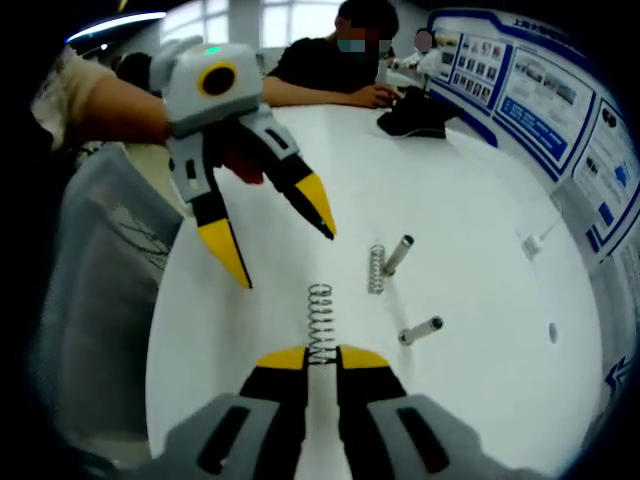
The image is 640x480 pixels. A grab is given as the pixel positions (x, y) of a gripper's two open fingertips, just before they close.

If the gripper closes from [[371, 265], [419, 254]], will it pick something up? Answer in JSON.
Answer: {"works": true}

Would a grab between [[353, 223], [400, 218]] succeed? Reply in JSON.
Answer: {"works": false, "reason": "misses"}

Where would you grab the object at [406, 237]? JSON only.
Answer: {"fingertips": [[393, 242], [396, 274]]}

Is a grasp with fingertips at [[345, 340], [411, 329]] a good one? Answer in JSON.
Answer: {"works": false, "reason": "finger_hits_object"}

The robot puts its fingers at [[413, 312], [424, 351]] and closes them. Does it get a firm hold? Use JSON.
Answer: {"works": true}

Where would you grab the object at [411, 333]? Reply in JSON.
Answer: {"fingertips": [[410, 305], [426, 359]]}

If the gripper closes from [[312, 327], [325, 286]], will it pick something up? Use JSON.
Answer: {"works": false, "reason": "blocked"}

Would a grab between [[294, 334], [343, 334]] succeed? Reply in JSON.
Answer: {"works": false, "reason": "misses"}

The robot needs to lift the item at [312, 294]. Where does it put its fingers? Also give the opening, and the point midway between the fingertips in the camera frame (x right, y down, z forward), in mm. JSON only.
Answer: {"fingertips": [[298, 308], [341, 290]], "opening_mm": 44, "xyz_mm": [-3, 49, 192]}

